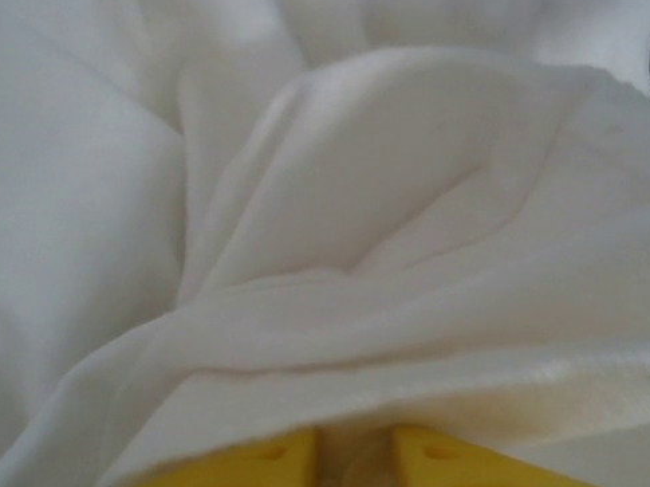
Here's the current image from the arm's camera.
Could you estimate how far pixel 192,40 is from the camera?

4.3 inches

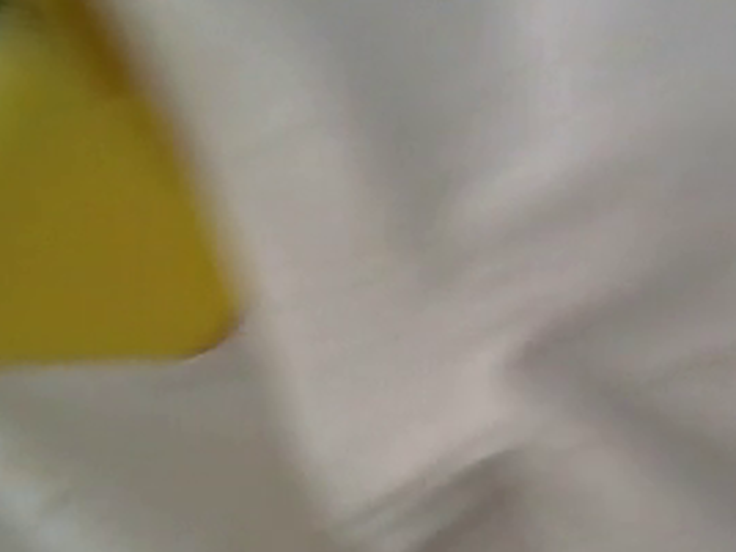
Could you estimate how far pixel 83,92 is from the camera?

3.8 inches

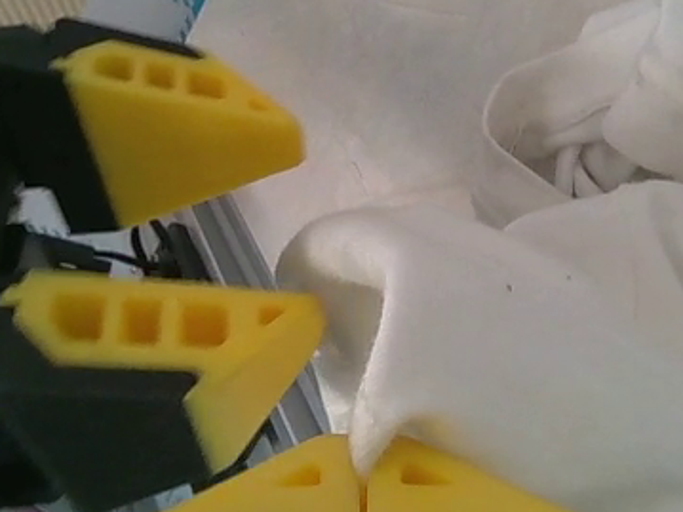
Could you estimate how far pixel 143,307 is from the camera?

5.8 inches

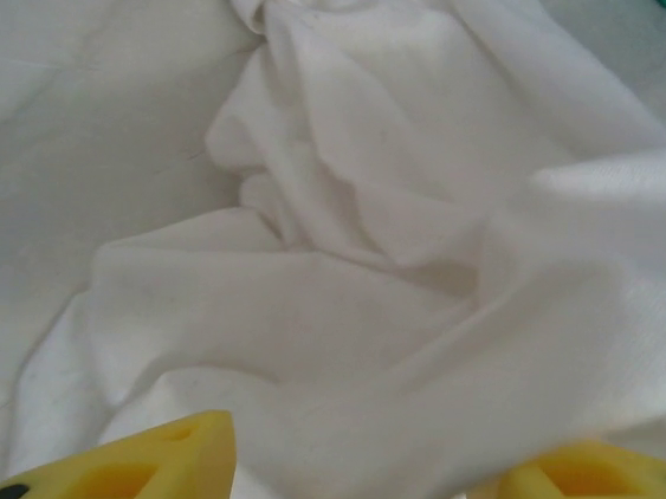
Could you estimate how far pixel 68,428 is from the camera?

8.2 inches

